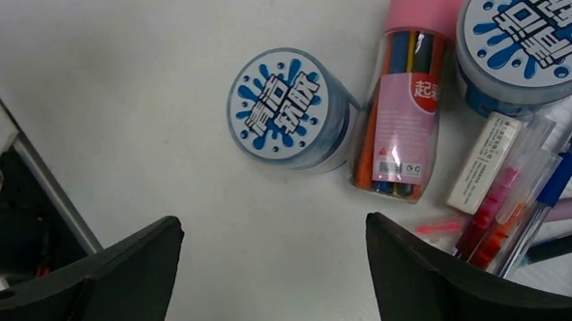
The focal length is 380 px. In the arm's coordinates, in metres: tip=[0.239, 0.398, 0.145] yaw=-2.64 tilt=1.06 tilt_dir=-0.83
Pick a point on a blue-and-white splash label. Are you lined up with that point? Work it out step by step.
Blue-and-white splash label: at (528, 22)
Where the gripper would land if lowered vertically: (348, 222)
Error right in the image ≈ 0.100 m
Error up in the image ≈ 0.083 m
Image right, in the arm's axes = (cos(yaw), sin(yaw)) = (cos(-2.64), sin(-2.64)) = (-0.877, -0.481)
Image up, in the arm's axes = (-sin(yaw), cos(yaw)) = (0.481, -0.877)
Move = error right × image right + error up × image up = 0.100 × (-0.877, -0.481) + 0.083 × (0.481, -0.877) = (-0.048, -0.121) m
New position = tip + move = (0.239, 0.398) + (-0.048, -0.121) = (0.191, 0.277) m
Distance to move = √((-0.048)² + (-0.121)²) = 0.130 m
Lined up (within 0.02 m)? 0.130 ≥ 0.02, so no
